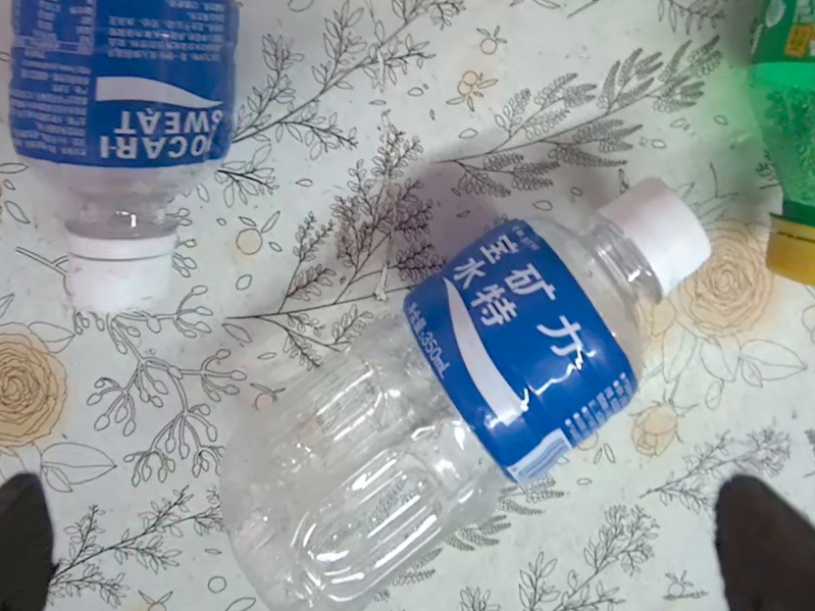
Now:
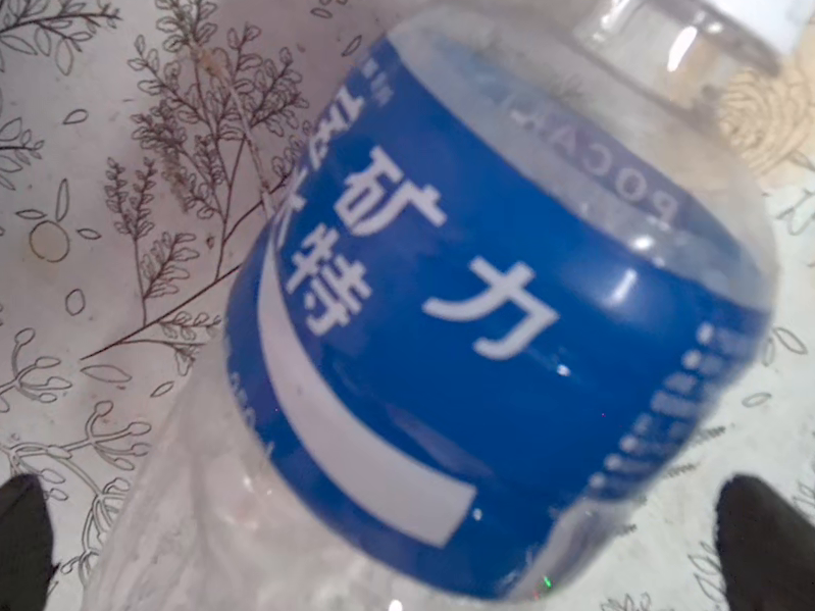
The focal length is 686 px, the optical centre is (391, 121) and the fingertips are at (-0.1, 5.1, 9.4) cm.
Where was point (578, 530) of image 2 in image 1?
[551, 445]
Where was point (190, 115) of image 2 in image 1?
[366, 210]
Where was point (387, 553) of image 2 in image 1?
[478, 426]
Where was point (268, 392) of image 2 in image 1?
[452, 341]
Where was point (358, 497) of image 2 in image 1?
[483, 394]
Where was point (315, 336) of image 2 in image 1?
[483, 325]
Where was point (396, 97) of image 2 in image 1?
[540, 248]
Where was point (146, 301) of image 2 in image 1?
[287, 299]
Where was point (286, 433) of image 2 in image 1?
[457, 359]
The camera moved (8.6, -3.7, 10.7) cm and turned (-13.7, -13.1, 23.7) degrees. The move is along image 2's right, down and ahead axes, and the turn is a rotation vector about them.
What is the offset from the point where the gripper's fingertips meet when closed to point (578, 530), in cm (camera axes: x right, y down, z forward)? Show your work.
In image 1: (551, 445)
Lens distortion: small
Corrected for the turn = (551, 445) rotated by (13.7, 13.1, -23.7) degrees = (799, 163)
Shift in y = 163 - 530 = -367 px
Pixels from centre = 163 - 121 = 42 px
Depth = (focal length * move down - pixels from centre * move ahead) / shift = (686 * (-3.7) - 42 * 10.7) / (-367) = (-2538.2 - 449.4) / (-367) = -2987.6 / (-367) = 8.1 cm
Right of the camera: about 2.2 cm
Down from the camera: about 4.5 cm
Offset = (right, down, depth) - fingertips = (2.2, 4.5, 8.1) - (-0.1, 5.1, 9.4) = (2.3, -0.6, -1.3) cm
Is that point where the fingertips would close? maybe
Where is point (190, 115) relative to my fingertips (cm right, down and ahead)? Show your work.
In image 1: (366, 210)
Lens distortion: small
Corrected for the turn = (366, 210) rotated by (13.7, 13.1, -23.7) degrees = (525, 19)
Shift in x = 525 - 190 = 335 px
Pixels from centre = 525 - 391 = 134 px
Depth = (focal length * move right - pixels from centre * move ahead) / shift = (686 * 8.6 - 134 * 10.7) / 335 = (5899.6 - 1433.8) / 335 = 4465.8 / 335 = 13.3 cm
Right of the camera = (x - centre x) * depth / focal length = (190 - 391) * 13.3 / 686 = -3.9 cm
Down from the camera = (y - centre y) * depth / focal length = (115 - 121) * 13.3 / 686 = -0.1 cm
Offset = (right, down, depth) - fingertips = (-3.9, -0.1, 13.3) - (-0.1, 5.1, 9.4) = (-3.8, -5.2, 3.9) cm
Is that point where the fingertips would close? no
